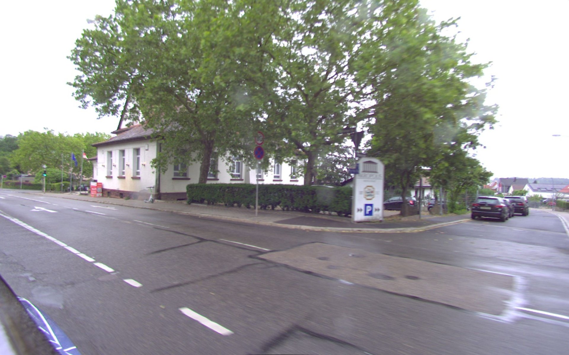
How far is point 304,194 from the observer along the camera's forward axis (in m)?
13.3

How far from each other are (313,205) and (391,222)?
3.34 meters

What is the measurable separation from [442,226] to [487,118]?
6.21 metres

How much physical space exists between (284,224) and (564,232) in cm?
1345

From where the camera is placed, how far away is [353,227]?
10.7 m

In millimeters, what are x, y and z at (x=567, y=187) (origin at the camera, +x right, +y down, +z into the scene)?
(72172, 2630, 74119)

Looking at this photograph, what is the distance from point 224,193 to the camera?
1679cm

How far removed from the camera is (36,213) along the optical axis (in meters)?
14.9

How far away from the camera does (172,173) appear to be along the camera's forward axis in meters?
23.8

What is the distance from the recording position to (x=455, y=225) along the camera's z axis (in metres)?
14.4

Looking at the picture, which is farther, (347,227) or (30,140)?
(30,140)

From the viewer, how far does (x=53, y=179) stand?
4675cm

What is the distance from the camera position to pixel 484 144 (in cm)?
1337

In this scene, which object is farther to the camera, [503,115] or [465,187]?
[465,187]

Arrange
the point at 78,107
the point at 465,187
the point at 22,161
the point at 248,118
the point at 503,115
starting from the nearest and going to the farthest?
the point at 503,115, the point at 248,118, the point at 78,107, the point at 465,187, the point at 22,161

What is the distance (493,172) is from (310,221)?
633 inches

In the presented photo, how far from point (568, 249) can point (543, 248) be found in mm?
926

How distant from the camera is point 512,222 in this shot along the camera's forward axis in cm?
1718

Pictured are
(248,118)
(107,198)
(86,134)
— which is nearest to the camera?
(248,118)

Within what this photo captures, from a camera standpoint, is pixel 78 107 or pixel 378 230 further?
pixel 78 107

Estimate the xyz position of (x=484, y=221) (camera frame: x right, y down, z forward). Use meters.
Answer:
(12.52, 2.65, 18.08)

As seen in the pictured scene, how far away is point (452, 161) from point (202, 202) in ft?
46.4

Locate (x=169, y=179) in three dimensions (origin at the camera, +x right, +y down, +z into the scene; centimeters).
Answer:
(-887, 20, 2375)
